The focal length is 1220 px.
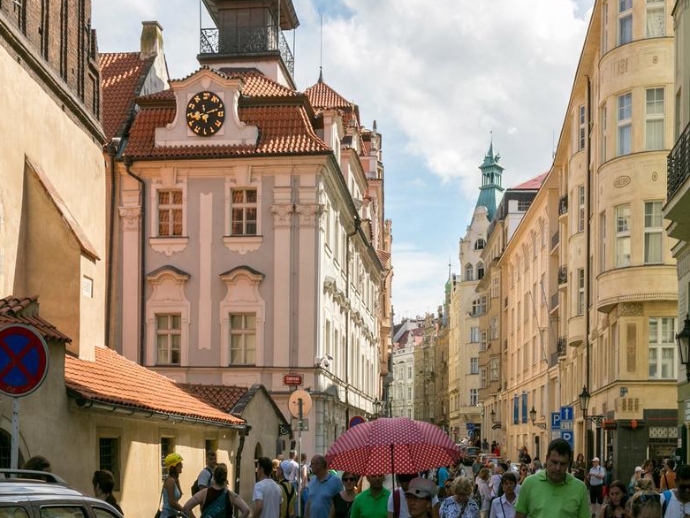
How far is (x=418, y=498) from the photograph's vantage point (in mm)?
8554

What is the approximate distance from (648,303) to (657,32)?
763 cm

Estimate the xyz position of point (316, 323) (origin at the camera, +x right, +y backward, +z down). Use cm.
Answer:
(-95, -4121, 216)

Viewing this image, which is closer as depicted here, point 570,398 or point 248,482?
point 248,482

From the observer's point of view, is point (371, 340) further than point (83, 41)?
Yes

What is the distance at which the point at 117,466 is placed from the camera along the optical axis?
21057 millimetres

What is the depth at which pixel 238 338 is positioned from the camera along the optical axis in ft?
137

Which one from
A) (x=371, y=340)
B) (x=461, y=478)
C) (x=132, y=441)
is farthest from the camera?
(x=371, y=340)

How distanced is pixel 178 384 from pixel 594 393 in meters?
17.2

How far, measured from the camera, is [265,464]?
15478 mm

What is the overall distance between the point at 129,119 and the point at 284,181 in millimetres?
6891

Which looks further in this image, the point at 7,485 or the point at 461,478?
the point at 461,478

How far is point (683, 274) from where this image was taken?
83.4 ft

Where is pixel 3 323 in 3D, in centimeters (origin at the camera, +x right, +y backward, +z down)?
(-412, -1483, 77)

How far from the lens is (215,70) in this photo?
1841 inches

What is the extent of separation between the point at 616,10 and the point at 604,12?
1.11m

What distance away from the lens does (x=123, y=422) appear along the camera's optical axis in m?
21.3

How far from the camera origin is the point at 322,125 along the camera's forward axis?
43417 mm

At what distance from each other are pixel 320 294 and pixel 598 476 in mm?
12706

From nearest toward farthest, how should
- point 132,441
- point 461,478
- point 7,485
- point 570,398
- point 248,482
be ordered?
1. point 7,485
2. point 461,478
3. point 132,441
4. point 248,482
5. point 570,398

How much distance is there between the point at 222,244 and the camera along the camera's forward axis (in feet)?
138

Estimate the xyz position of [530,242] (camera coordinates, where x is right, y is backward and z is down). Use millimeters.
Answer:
(10358, -67943, -913)

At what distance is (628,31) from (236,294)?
620 inches
